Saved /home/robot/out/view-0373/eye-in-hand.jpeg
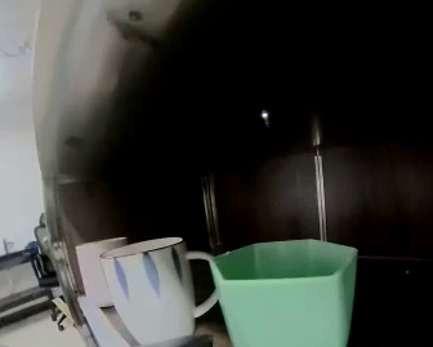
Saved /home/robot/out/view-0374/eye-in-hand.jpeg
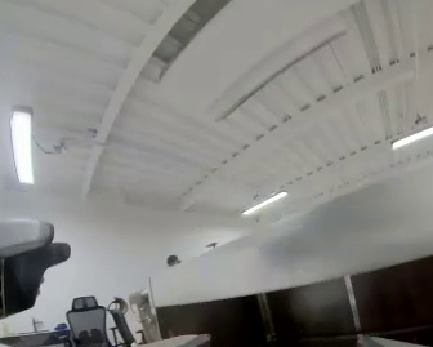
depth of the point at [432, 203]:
9 centimetres.
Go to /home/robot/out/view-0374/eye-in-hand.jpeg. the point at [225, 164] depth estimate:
345 centimetres.
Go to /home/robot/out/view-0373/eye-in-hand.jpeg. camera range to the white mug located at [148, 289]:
14 centimetres.
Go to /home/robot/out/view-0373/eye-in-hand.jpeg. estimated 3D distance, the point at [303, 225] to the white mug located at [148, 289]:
37 centimetres.
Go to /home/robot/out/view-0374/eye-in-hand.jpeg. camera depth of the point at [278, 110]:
253 centimetres.
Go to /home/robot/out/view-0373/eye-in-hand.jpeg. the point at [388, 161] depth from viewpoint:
28 centimetres.
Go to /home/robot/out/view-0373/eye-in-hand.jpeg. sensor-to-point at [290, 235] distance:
43 centimetres.
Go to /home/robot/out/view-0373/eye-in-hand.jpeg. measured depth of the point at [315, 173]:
39 centimetres.
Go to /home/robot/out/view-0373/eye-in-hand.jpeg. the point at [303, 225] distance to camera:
41 centimetres.
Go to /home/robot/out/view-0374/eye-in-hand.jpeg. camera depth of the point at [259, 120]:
268 centimetres.
